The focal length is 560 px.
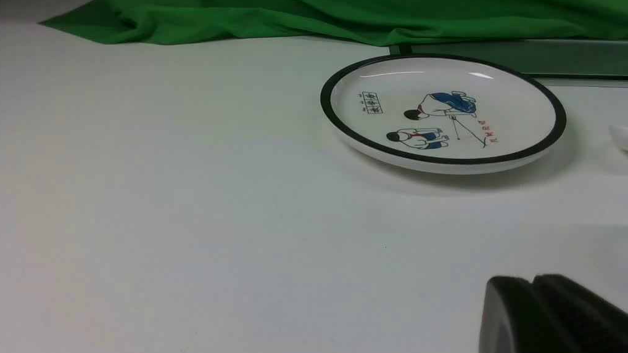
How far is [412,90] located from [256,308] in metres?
0.273

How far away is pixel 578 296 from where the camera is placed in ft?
0.346

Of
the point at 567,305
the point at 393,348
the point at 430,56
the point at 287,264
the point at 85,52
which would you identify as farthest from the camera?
the point at 85,52

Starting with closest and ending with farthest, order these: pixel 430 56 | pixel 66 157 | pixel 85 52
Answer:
pixel 66 157, pixel 430 56, pixel 85 52

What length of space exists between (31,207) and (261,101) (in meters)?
0.208

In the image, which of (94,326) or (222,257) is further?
(222,257)

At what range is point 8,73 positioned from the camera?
54.0 cm

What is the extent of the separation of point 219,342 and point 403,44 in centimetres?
41.4

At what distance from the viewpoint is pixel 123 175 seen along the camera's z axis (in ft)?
1.306

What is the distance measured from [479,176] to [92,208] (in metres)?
0.265

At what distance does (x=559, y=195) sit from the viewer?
380mm

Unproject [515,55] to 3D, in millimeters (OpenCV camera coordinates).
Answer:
(207, -125, 574)

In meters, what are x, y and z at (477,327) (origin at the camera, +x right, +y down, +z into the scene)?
(0.084, 0.078, 0.286)

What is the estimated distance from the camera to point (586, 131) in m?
0.453

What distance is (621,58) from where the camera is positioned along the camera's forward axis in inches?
22.35

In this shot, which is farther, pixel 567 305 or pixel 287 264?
pixel 287 264

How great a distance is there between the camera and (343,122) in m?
0.443

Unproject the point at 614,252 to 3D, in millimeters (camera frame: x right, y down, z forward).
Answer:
(179, 46, 334)

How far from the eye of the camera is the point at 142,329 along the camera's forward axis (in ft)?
0.933

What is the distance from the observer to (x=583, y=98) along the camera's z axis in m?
0.502

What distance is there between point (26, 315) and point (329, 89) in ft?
0.902

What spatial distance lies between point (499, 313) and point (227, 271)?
0.230 meters
